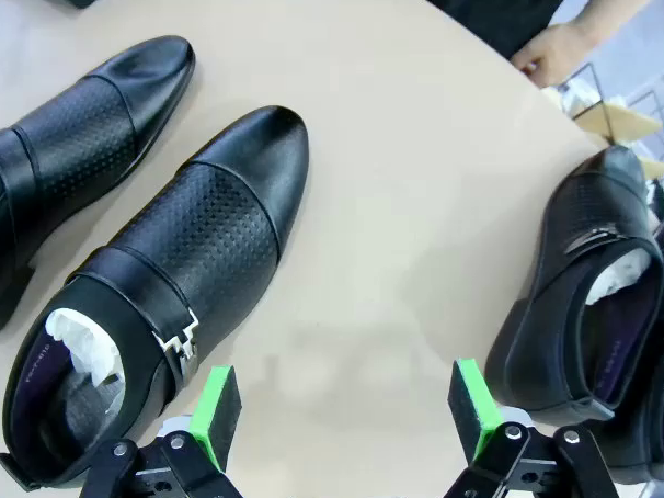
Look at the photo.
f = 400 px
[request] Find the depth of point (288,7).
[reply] 30.0 cm
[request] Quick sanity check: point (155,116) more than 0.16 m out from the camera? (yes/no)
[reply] yes
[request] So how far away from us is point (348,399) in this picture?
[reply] 25.2 cm
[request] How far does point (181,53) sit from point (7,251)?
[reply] 17.6 cm
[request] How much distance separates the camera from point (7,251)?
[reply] 16.2 cm
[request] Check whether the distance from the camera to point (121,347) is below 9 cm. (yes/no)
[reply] no
